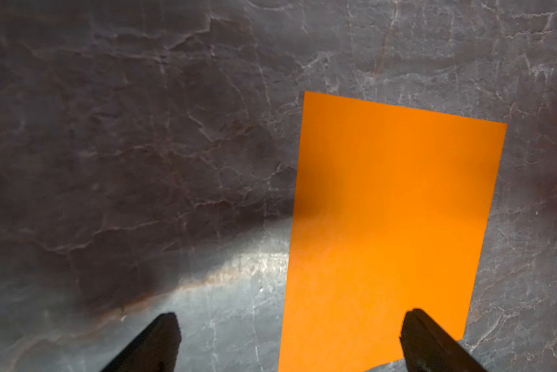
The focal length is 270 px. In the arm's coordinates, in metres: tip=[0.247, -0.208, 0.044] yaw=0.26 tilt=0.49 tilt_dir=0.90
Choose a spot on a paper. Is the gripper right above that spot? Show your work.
Paper: at (396, 174)
Where the gripper would land: (262, 273)
Error right in the image ≈ 0.075 m
Error up in the image ≈ 0.037 m
Image right, in the arm's axes = (cos(yaw), sin(yaw)) = (cos(0.26), sin(0.26)) = (0.966, 0.257)
Image up, in the arm's axes = (-sin(yaw), cos(yaw)) = (-0.257, 0.966)
Move = error right × image right + error up × image up = 0.075 × (0.966, 0.257) + 0.037 × (-0.257, 0.966) = (0.063, 0.055) m
Target = tip + move = (0.247, -0.208) + (0.063, 0.055) = (0.310, -0.153) m
Length of the move = √(0.063² + 0.055²) = 0.084 m
Lined up (within 0.02 m)? 0.084 ≥ 0.02, so no
